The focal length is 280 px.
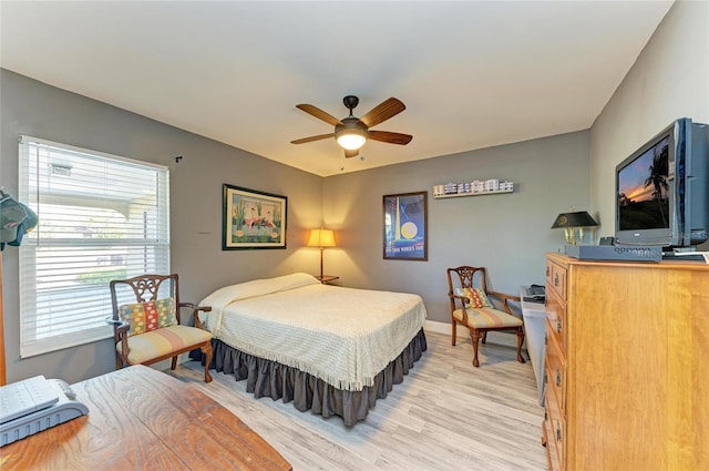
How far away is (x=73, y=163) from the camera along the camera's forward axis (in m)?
2.29

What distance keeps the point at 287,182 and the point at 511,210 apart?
3155mm

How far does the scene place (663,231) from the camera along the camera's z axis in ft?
3.73

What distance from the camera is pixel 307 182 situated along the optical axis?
15.5 ft

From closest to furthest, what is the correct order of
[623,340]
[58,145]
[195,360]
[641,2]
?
1. [623,340]
2. [641,2]
3. [58,145]
4. [195,360]

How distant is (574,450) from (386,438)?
4.02 feet

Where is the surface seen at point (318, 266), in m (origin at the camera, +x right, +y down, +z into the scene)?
(-0.64, 0.56, 4.99)

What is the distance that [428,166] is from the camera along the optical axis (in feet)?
13.3

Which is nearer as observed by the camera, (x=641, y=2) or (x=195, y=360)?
(x=641, y=2)

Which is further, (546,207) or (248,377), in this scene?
(546,207)

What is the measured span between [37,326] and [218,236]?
5.35ft

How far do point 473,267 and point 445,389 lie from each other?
1.70 meters

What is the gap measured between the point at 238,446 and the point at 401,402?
193 cm

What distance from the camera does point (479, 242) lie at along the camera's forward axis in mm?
3701

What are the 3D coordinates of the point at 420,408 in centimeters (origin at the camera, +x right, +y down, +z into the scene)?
(53, 140, 225)

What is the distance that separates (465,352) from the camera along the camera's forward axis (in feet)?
10.7

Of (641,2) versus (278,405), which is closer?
(641,2)

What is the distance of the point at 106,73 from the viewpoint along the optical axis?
2.03 m

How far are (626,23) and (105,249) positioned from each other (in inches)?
160

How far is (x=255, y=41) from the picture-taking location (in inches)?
67.1

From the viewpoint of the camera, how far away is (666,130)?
1076mm

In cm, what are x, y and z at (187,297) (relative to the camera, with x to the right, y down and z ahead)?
(-182, 68, 304)

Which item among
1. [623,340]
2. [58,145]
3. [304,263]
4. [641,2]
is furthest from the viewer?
[304,263]
